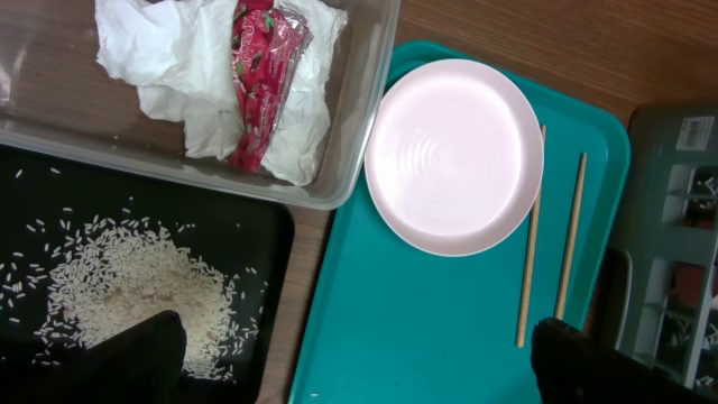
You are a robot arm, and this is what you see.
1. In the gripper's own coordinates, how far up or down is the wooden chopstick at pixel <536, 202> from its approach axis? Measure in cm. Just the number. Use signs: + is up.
-9.9
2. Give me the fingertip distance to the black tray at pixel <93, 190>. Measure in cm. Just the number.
29.7
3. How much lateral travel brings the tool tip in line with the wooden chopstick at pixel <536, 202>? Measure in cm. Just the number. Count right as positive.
+19.0
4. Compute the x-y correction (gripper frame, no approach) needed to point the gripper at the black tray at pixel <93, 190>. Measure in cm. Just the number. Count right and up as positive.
(-21.7, -4.8)
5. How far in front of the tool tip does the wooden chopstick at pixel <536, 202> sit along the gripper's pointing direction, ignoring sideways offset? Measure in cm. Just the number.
28.1
